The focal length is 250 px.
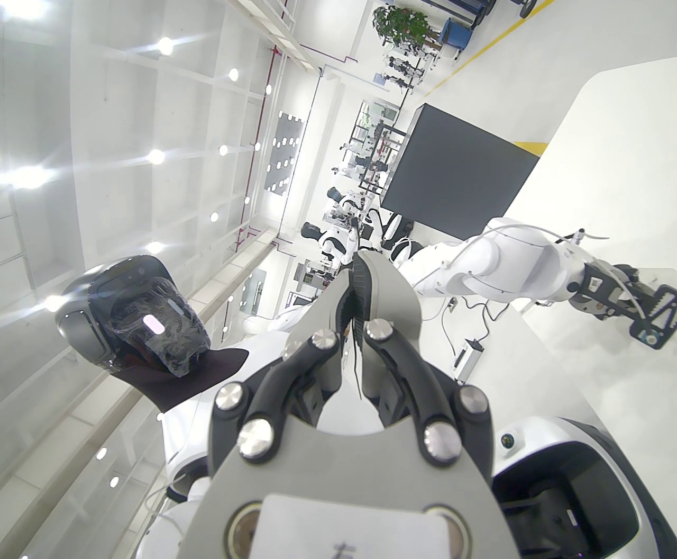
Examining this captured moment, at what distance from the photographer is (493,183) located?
5.711 ft

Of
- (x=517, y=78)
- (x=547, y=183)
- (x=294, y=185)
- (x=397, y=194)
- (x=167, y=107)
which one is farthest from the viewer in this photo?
(x=294, y=185)

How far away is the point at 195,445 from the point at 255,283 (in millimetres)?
6747

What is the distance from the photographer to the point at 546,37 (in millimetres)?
2206

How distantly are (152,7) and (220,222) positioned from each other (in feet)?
12.760

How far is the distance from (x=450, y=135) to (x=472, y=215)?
579mm

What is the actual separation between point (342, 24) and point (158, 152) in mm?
4815

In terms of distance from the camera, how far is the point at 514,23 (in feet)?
9.653

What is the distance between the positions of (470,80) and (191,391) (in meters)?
5.064

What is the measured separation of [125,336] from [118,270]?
0.342ft

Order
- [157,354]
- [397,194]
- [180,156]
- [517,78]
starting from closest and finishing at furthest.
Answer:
1. [157,354]
2. [397,194]
3. [517,78]
4. [180,156]

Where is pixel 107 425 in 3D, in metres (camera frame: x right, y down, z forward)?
(-3.481, 2.246, 3.212)

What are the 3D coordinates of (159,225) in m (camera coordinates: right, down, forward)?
(-3.490, -0.775, 4.418)

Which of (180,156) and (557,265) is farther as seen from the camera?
(180,156)

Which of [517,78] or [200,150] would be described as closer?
[517,78]

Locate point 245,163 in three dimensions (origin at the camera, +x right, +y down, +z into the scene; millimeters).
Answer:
(-2681, -2669, 6368)

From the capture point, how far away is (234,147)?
18.449ft

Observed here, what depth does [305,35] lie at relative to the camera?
18.368 ft

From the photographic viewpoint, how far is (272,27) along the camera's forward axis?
15.556ft

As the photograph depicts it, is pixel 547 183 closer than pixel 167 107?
Yes

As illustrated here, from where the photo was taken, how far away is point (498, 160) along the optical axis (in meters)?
1.665

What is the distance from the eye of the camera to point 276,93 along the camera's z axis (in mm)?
6189

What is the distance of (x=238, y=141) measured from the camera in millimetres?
5655
